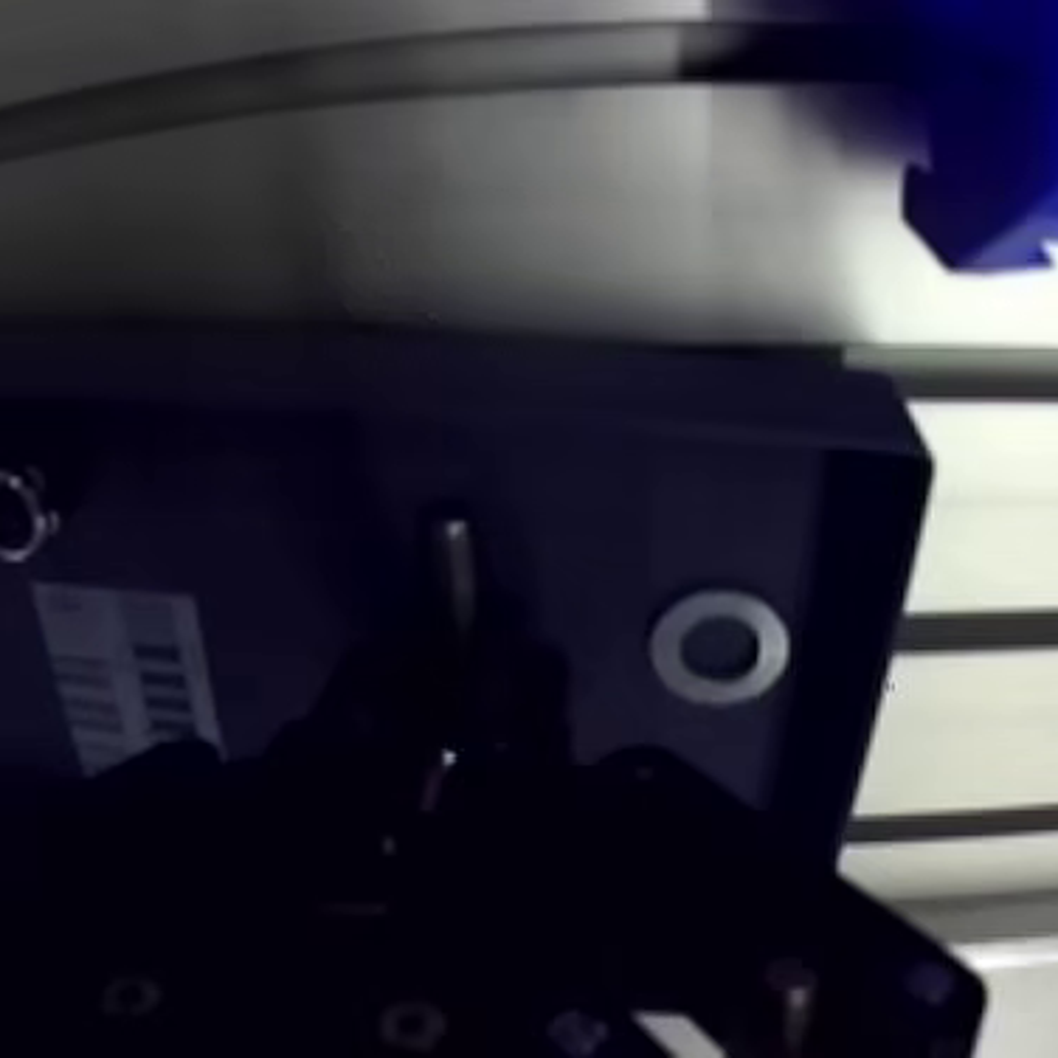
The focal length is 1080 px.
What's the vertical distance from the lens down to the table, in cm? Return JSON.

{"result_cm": 15.7}

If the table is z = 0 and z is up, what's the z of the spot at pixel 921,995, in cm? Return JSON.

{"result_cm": 9.9}

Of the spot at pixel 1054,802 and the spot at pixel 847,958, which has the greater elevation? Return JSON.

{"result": "spot at pixel 847,958"}

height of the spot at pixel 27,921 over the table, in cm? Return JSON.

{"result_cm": 9.3}

